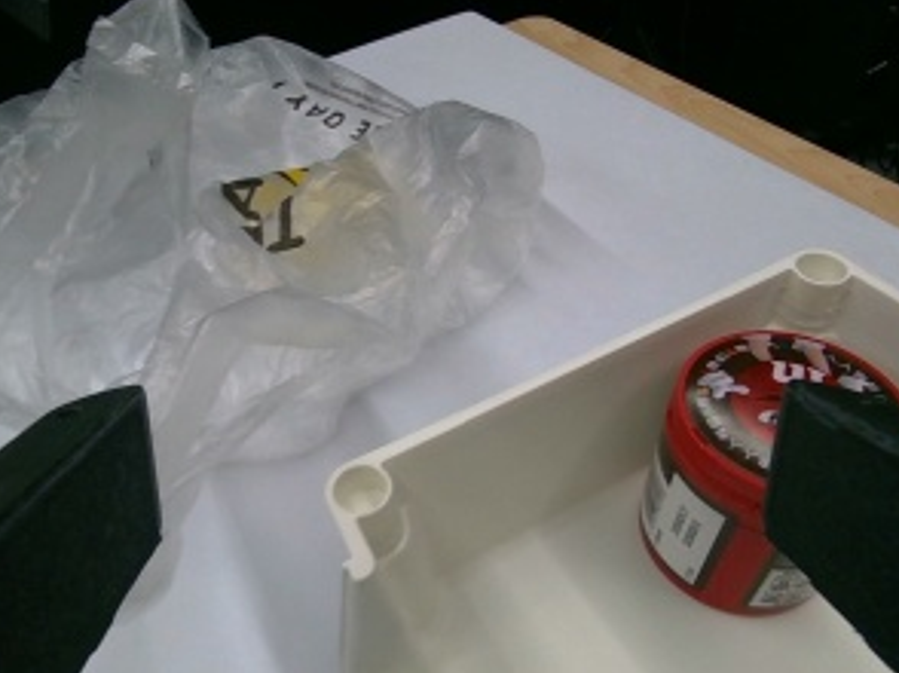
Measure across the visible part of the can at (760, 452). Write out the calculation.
Actual span ≈ 9.3 cm
Edge pixels: (690, 593), (816, 342)
Span in the image = √((816 − 690)² + (593 − 342)²) = 281 px
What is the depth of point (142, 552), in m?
0.084
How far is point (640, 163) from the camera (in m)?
0.420
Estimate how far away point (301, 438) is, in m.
0.292
